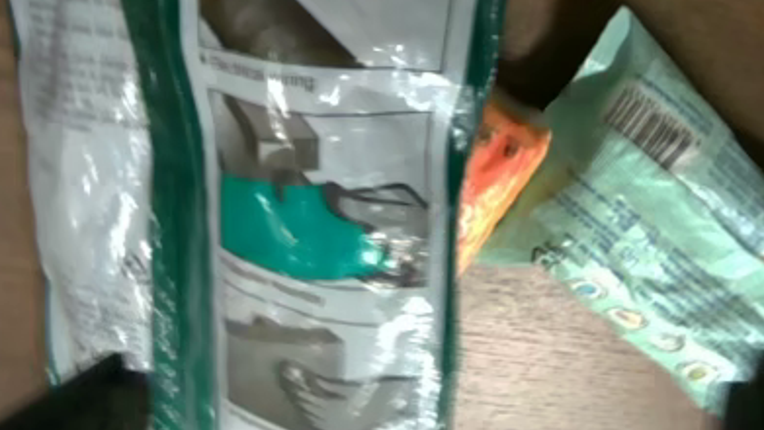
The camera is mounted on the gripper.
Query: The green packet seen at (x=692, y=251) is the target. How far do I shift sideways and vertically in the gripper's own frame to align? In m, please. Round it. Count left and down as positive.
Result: -0.08, 0.03
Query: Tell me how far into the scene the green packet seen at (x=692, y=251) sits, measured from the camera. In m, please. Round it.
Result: 0.18
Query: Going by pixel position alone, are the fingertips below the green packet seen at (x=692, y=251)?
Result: yes
